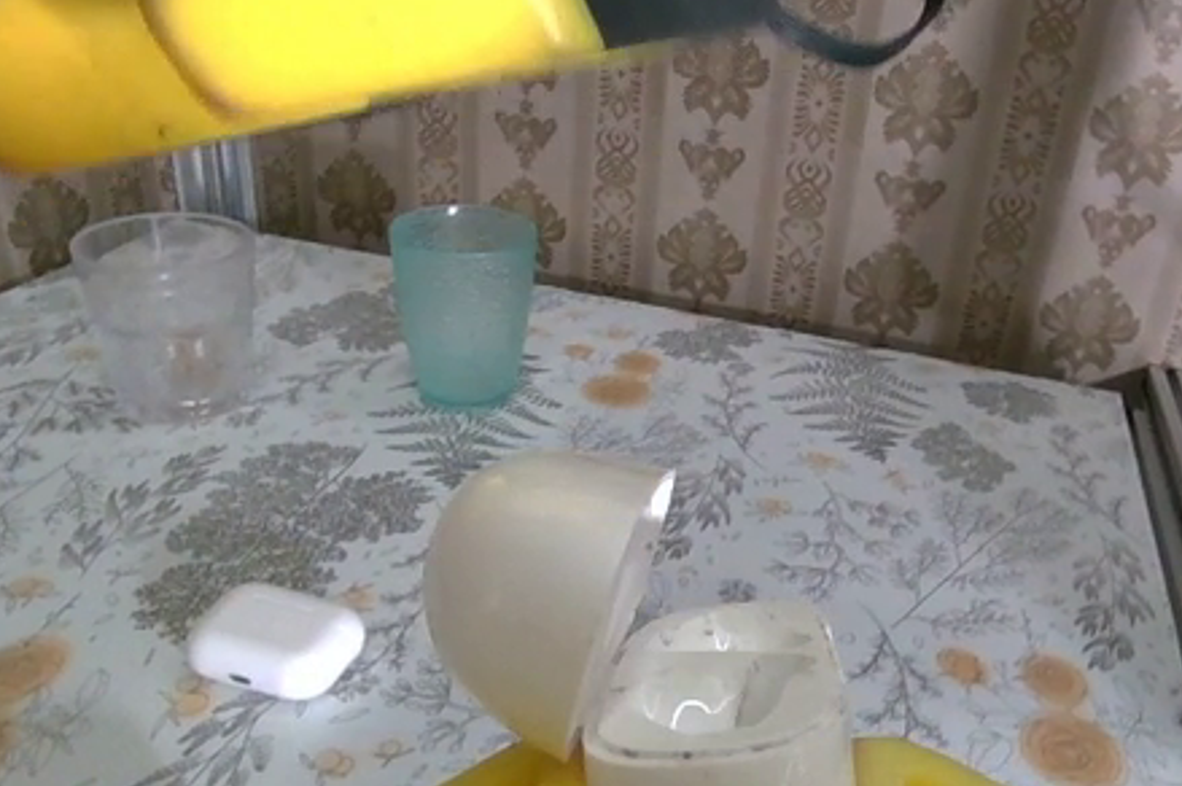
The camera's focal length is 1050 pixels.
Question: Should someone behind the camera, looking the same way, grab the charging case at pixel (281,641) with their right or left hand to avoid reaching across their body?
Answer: left

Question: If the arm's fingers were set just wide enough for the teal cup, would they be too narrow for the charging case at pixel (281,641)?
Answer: no

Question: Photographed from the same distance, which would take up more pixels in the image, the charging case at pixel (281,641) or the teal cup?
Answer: the teal cup

